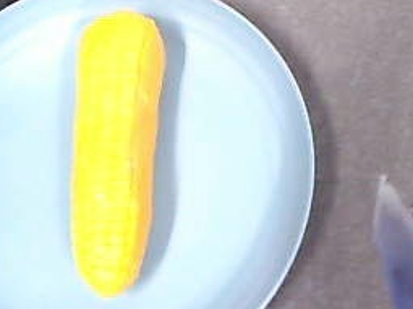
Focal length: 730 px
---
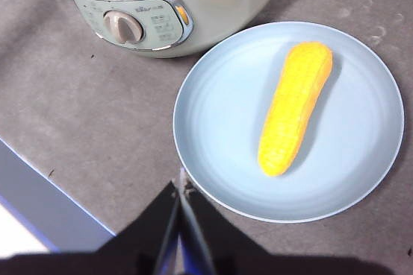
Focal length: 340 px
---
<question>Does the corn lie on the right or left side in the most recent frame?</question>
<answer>right</answer>
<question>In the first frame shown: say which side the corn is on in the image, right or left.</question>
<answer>left</answer>
